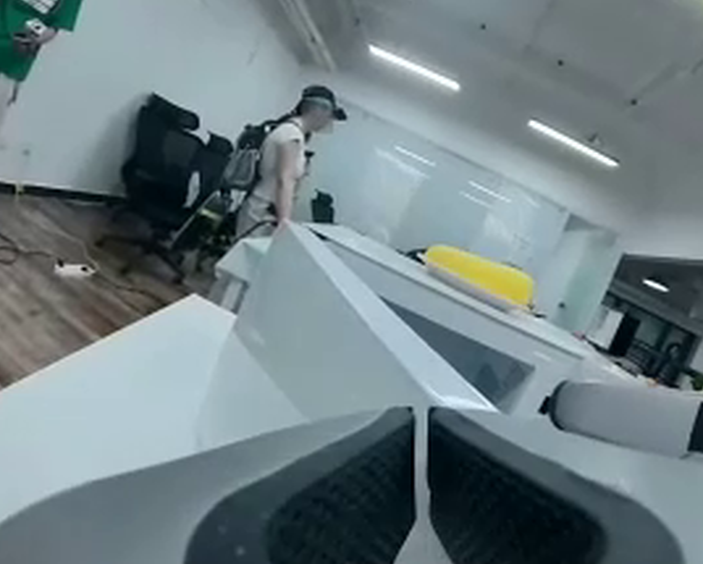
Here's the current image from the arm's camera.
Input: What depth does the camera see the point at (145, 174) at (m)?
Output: Maybe 3.026 meters.
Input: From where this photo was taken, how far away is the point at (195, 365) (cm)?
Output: The depth is 58.1 centimeters.
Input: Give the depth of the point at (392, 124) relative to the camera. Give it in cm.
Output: I'd say 513.8 centimeters.
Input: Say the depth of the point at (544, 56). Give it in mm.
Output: Around 3939 millimeters.
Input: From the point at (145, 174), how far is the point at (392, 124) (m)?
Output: I'd say 3.328 meters.
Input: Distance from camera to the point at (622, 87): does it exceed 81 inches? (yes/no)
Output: yes
